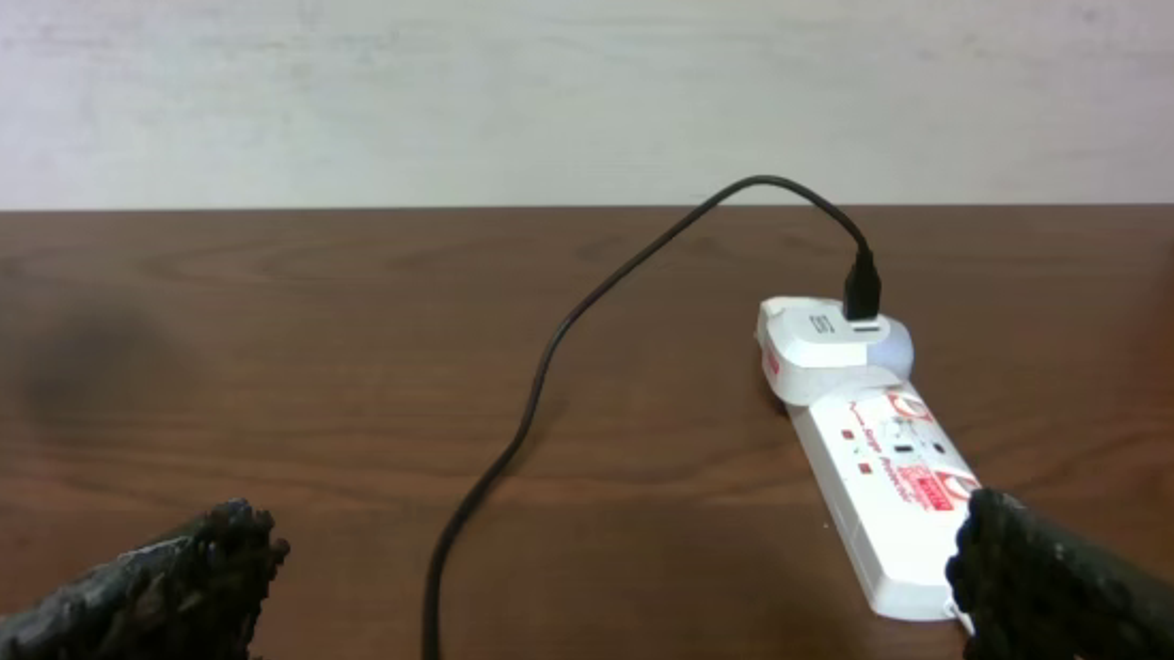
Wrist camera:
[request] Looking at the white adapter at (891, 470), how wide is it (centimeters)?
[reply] 6.4 centimeters
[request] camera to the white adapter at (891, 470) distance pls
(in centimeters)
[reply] 30.3 centimeters
